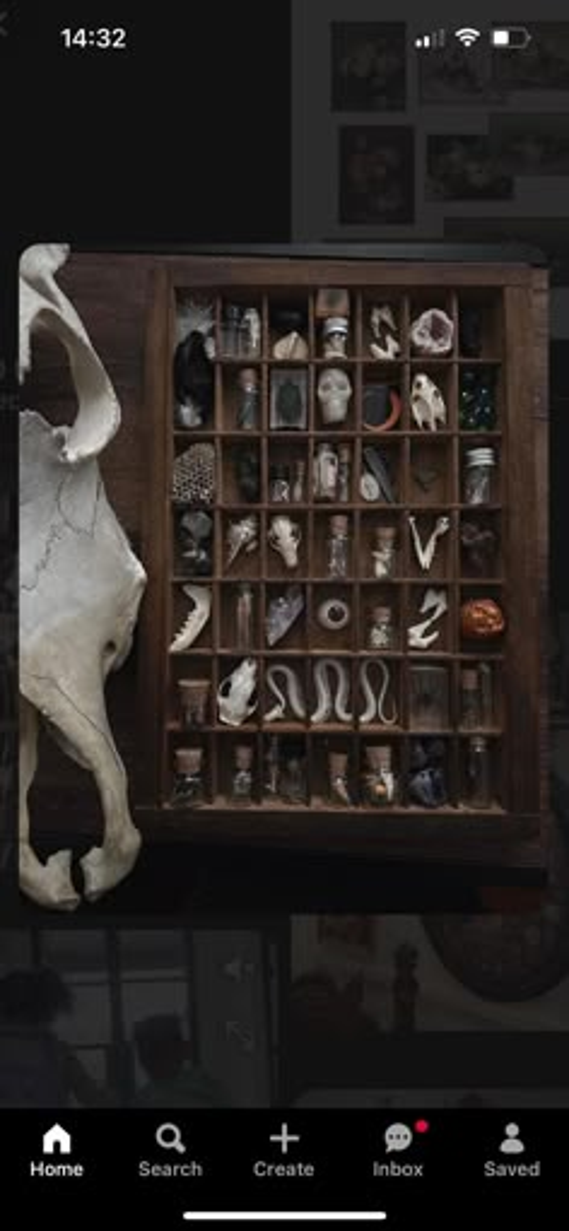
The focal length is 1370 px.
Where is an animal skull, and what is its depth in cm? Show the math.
Location: (68, 593)
Edge pixels: (59, 246), (78, 902)
Span in the image = √((78 - 59)² + (902 - 246)²) = 656 px
Physical span ≈ 44.2 cm
Depth = focal length · physical span / span in the image = 1370 · 44.2 / 656 = 92.3 cm
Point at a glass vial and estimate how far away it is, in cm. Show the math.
Location: (478, 774)
Edge pixels: (478, 735), (480, 808)
Span in the image = √((480 - 478)² + (808 - 735)²) = 73 px
Physical span ≈ 4.9 cm
Depth = focal length · physical span / span in the image = 1370 · 4.9 / 73 = 92.0 cm
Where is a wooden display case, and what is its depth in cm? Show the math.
Location: (360, 584)
Edge pixels: (350, 261), (365, 849)
Span in the image = √((365 - 350)² + (849 - 261)²) = 588 px
Physical span ≈ 39.2 cm
Depth = focal length · physical span / span in the image = 1370 · 39.2 / 588 = 91.3 cm
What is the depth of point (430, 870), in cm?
90.9
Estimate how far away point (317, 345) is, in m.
0.926
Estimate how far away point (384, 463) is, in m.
0.926
